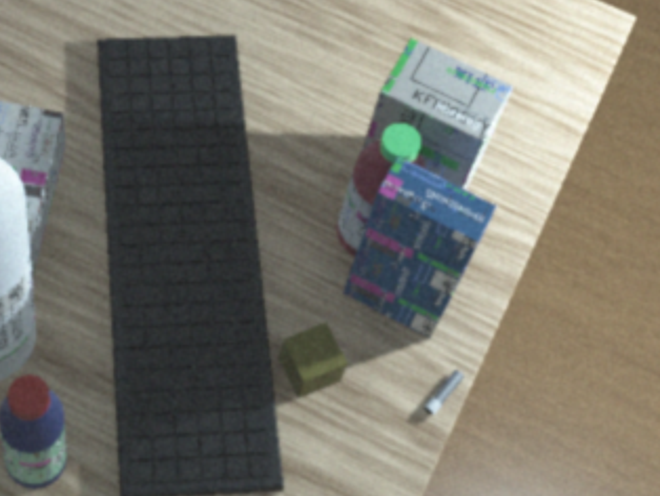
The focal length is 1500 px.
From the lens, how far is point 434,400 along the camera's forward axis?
1.25 meters

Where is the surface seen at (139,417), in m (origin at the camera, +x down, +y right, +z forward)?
(0.136, -0.153, 1.205)

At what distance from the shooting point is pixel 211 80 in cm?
135.9

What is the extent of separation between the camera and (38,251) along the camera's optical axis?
126.9 centimetres

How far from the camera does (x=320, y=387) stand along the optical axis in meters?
1.25

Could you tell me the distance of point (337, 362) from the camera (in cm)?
122.5

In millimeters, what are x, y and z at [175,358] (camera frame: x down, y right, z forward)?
(91, -127, 1232)

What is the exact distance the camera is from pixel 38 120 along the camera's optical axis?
126.0cm

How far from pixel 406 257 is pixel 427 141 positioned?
0.337 ft

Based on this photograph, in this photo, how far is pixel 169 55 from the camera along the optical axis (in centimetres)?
136.5

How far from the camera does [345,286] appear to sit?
128.4cm

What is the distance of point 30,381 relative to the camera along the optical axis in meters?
1.07

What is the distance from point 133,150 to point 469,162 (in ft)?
0.99

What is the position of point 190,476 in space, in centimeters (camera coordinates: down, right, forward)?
(18.0, -11.1, 119.0)
